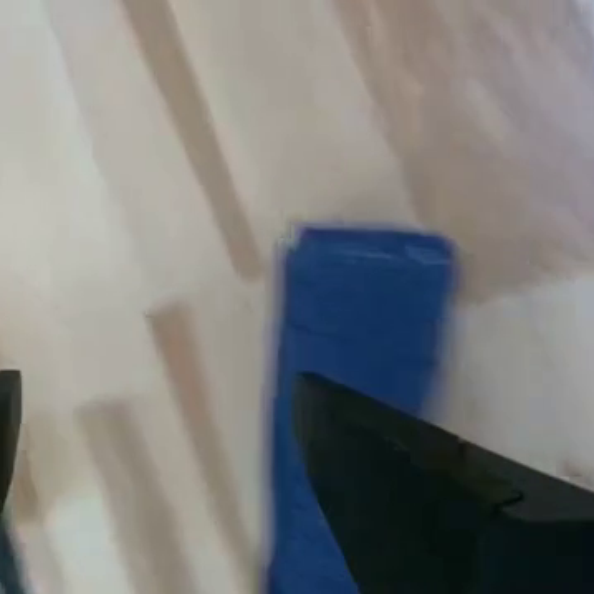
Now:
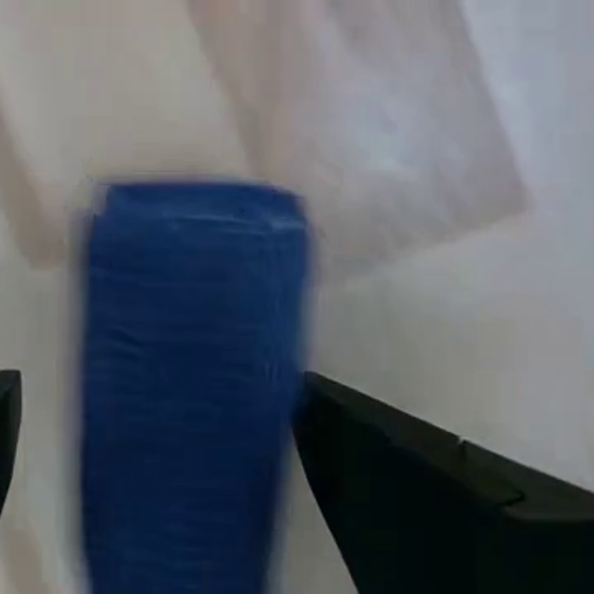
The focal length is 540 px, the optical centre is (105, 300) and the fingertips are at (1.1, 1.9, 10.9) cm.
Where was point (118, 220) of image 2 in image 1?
[308, 253]
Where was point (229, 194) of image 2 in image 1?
[392, 238]
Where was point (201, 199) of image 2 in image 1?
[371, 241]
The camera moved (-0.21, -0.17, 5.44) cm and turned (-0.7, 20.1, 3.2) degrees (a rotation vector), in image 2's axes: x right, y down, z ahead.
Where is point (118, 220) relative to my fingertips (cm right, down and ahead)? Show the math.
Same point in image 1: (308, 253)
Lens distortion: small
Corrected for the turn = (308, 253) rotated by (0.7, -20.1, -3.2) degrees = (107, 244)
Disparity in y = 244 − 220 = 24 px
Pixels from centre = 244 − 300 = -56 px
Depth = (focal length × move down − pixels from centre × move ahead) ÷ disparity = (540 × (-0.17) − (-56) × 5.44) ÷ 24 = (-91.8 − (-304.64)) ÷ 24 = 212.84 ÷ 24 = 8.9 cm
Right of the camera = (x − centre x) × depth ÷ focal length = (118 − 105) × 8.9 ÷ 540 = 0.2 cm
Down from the camera = (y − centre y) × depth ÷ focal length = (220 − 300) × 8.9 ÷ 540 = -1.3 cm
From the fingertips = (right, down, depth) − fingertips = (0.2, -1.3, 8.9) − (1.1, 1.9, 10.9) = (-0.9, -3.2, -2.0) cm
Would the fingertips close on that exact spot? no
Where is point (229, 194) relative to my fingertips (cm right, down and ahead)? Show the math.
Same point in image 1: (392, 238)
Lens distortion: small
Corrected for the turn = (392, 238) rotated by (0.7, -20.1, -3.2) degrees = (177, 229)
Disparity in x = 177 − 229 = -52 px
Pixels from centre = 177 − 105 = 72 px
Depth = (focal length × move right − pixels from centre × move ahead) ÷ disparity = (540 × (-0.21) − 72 × 5.44) ÷ (-52) = (-113.4 − 391.68) ÷ (-52) = -505.08 ÷ (-52) = 9.7 cm
Right of the camera = (x − centre x) × depth ÷ focal length = (229 − 105) × 9.7 ÷ 540 = 2.2 cm
Down from the camera = (y − centre y) × depth ÷ focal length = (194 − 300) × 9.7 ÷ 540 = -1.9 cm
From the fingertips = (right, down, depth) − fingertips = (2.2, -1.9, 9.7) − (1.1, 1.9, 10.9) = (1.1, -3.8, -1.2) cm
Would the fingertips close on that exact spot? no
